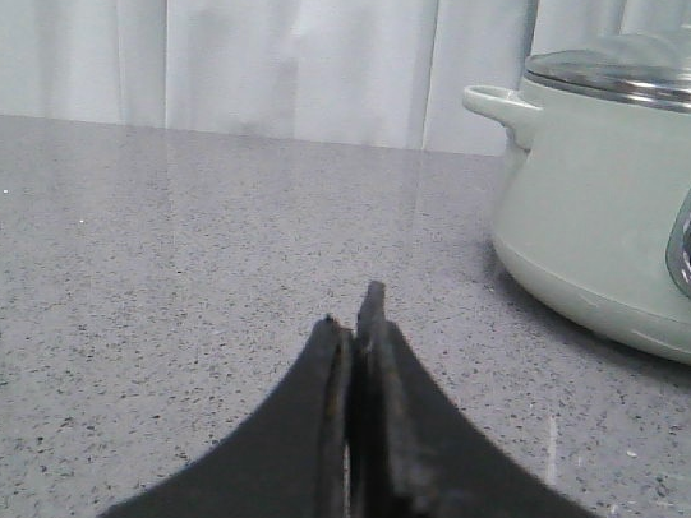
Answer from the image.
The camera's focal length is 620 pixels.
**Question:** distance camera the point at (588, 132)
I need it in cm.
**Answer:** 30.6 cm from the camera.

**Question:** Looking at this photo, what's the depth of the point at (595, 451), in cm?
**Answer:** I'd say 25.8 cm.

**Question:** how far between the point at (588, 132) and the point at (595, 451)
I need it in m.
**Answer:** Somewhere around 0.150 m.

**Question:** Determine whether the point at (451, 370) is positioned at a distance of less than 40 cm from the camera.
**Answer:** Yes

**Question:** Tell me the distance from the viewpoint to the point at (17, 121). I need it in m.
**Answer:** Looks like 0.757 m.

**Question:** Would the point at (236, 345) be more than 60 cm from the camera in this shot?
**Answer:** No

